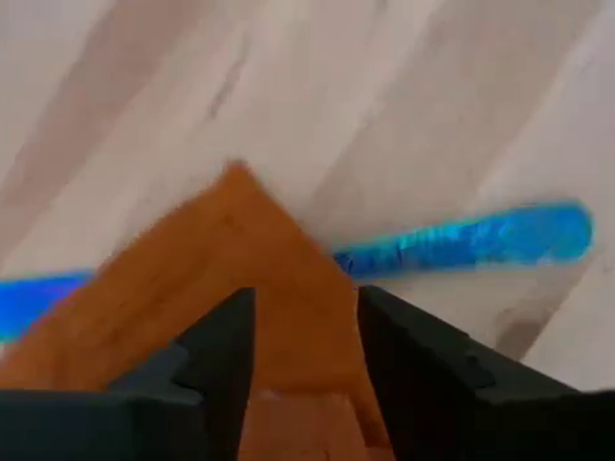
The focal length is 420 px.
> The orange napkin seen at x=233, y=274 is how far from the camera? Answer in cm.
13.2 cm
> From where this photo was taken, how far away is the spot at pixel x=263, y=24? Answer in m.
0.131 m
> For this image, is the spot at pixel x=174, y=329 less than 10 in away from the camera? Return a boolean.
true
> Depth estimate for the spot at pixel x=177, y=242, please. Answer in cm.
13.2 cm
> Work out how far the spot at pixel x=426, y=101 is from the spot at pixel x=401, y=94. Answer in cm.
0.8 cm
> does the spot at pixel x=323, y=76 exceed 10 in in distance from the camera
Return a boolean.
false
